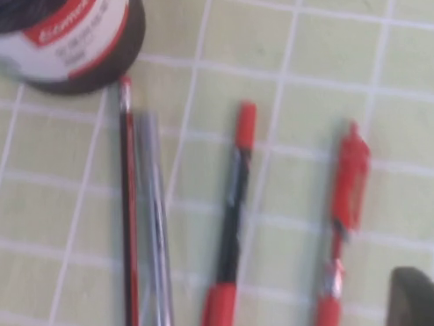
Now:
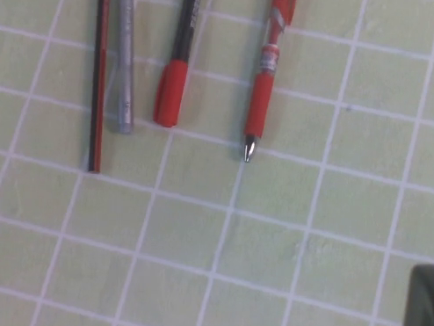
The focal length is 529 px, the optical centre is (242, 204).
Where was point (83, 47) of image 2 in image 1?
[108, 263]
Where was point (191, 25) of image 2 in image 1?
[237, 237]
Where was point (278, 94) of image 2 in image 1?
[348, 316]
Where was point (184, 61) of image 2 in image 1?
[233, 283]
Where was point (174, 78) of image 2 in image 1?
[222, 306]
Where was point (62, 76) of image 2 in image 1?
[87, 301]
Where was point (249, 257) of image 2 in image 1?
out of view
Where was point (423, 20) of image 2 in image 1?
out of view
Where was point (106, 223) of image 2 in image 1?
out of view
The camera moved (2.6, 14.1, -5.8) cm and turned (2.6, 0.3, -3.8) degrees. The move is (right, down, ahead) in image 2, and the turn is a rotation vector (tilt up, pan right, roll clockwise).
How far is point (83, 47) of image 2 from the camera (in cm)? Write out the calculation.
In image 1: (108, 263)
Lens distortion: small
With the camera's turn undone = (108, 263) rotated by (-2.6, -0.3, 3.8) degrees = (100, 278)
Parallax in y = 278 - 47 = 231 px
Pixels from centre = 278 - 204 = 74 px
Depth = (focal length * move down - pixels from centre * move ahead) / parallax = (529 * 14.1 - 74 * (-5.8)) / 231 = (7458.9 - (-429.2)) / 231 = 7888.1 / 231 = 34.1 cm
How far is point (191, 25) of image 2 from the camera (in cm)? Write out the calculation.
In image 1: (237, 237)
Lens distortion: small
With the camera's turn undone = (237, 237) rotated by (-2.6, -0.3, 3.8) degrees = (231, 261)
Parallax in y = 261 - 25 = 236 px
Pixels from centre = 261 - 204 = 57 px
Depth = (focal length * move down - pixels from centre * move ahead) / parallax = (529 * 14.1 - 57 * (-5.8)) / 236 = (7458.9 - (-330.6)) / 236 = 7789.5 / 236 = 33.0 cm
